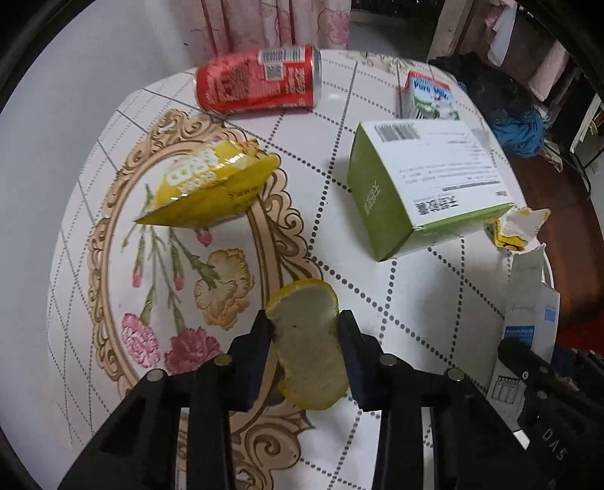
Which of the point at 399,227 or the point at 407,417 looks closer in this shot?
the point at 407,417

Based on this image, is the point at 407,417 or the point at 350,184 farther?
the point at 350,184

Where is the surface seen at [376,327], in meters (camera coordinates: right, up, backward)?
(0.044, -0.043, -0.130)

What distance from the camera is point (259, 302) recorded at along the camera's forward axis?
0.138 metres

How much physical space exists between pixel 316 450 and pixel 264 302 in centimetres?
10.5

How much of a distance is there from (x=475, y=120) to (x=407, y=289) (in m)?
0.240

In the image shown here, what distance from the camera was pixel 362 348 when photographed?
0.267 feet

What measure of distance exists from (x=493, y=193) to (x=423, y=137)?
51 millimetres

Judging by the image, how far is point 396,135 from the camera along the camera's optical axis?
10.1cm

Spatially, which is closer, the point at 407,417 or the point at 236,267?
the point at 407,417

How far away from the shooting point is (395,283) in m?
0.137

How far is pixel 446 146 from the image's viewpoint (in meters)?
0.100

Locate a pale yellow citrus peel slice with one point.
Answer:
[308,343]

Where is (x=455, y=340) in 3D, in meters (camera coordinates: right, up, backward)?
(0.102, -0.057, -0.124)

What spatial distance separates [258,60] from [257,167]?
110 millimetres

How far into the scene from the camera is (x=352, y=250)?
145mm

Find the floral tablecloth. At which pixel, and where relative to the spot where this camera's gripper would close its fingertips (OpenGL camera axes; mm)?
(340,234), offset (24, 49, -18)

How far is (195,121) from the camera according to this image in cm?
19.1

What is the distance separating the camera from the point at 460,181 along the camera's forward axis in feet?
0.306
